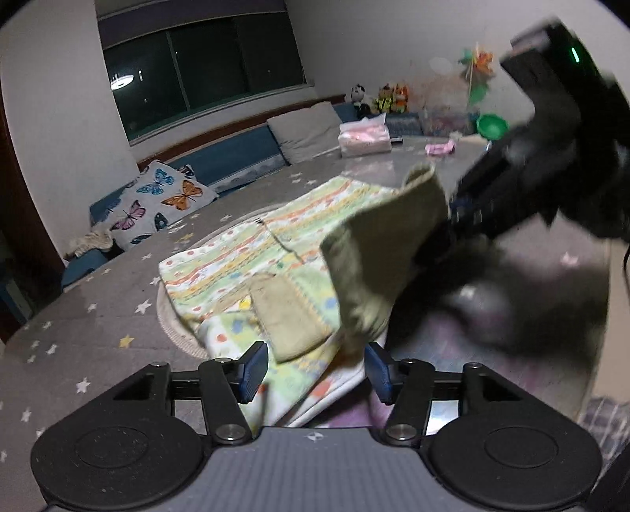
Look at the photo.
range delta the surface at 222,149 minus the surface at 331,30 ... -29.8 centimetres
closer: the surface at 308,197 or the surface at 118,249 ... the surface at 308,197
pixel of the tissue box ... 365,137
